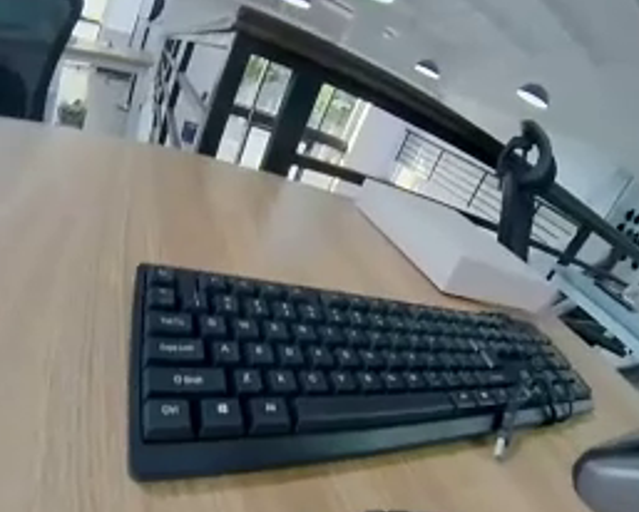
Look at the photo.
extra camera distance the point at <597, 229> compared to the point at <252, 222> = 37.2 inches
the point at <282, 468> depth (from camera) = 6.6 inches
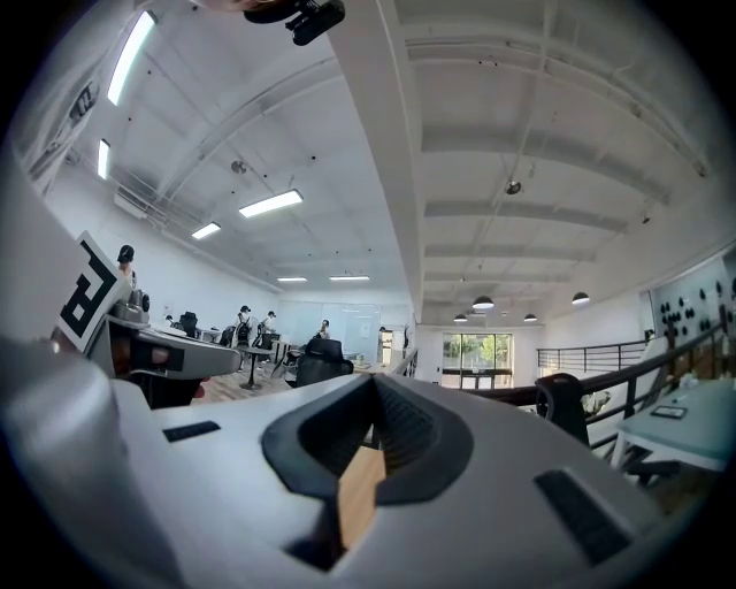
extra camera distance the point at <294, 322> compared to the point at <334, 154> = 137.4 inches
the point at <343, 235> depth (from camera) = 161.5 inches
